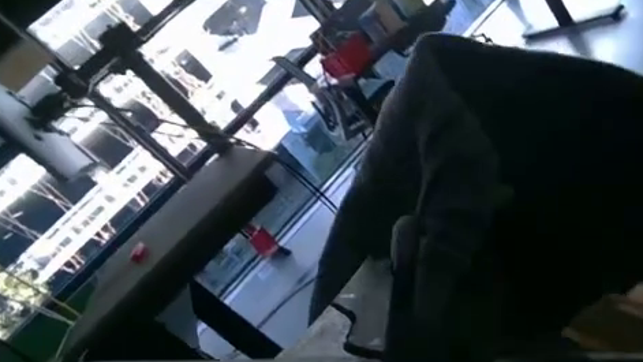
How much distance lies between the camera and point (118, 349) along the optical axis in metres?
0.728

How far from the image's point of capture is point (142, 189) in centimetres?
331.3

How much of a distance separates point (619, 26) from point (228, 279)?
3.026m

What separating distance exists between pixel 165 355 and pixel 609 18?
104.14 inches

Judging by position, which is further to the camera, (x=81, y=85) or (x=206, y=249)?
(x=81, y=85)

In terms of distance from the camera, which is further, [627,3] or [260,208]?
[627,3]

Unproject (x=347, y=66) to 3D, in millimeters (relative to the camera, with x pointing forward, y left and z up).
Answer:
(2048, -126, 525)

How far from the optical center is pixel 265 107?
3.297 metres

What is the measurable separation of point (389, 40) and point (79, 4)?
80.28 inches

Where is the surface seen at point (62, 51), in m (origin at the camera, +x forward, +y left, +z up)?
(2.919, 1.587, 0.798)

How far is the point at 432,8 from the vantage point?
2.044 m

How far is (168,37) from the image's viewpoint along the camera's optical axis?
3092 millimetres

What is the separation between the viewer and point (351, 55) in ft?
6.709

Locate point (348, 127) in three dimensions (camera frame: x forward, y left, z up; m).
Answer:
(2.370, -0.153, 0.282)

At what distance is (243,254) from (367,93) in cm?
174.9

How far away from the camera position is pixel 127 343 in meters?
0.734

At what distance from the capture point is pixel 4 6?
8.981 feet

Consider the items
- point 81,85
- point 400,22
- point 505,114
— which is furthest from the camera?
point 400,22

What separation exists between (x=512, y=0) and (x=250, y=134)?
87.76 inches

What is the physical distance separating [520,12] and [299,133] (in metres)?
1.826

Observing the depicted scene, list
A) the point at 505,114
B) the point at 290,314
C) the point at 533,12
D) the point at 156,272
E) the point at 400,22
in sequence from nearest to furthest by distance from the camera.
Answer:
the point at 505,114 < the point at 156,272 < the point at 400,22 < the point at 290,314 < the point at 533,12

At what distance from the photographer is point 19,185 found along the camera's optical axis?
307.0cm

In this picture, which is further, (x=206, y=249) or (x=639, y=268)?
(x=206, y=249)
